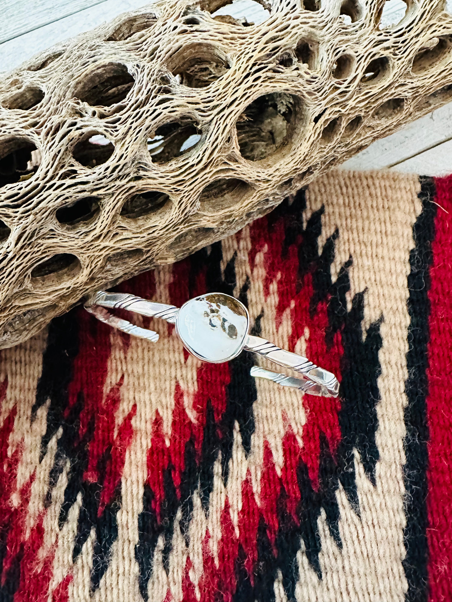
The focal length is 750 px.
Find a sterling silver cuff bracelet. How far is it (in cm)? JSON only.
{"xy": [215, 336], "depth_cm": 17.9}
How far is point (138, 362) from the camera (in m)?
0.207
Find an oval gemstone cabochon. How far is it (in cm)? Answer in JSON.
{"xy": [213, 327], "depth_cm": 17.9}
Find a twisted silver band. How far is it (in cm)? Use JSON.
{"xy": [249, 343], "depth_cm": 18.2}
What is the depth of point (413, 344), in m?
0.206
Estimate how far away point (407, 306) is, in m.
0.208
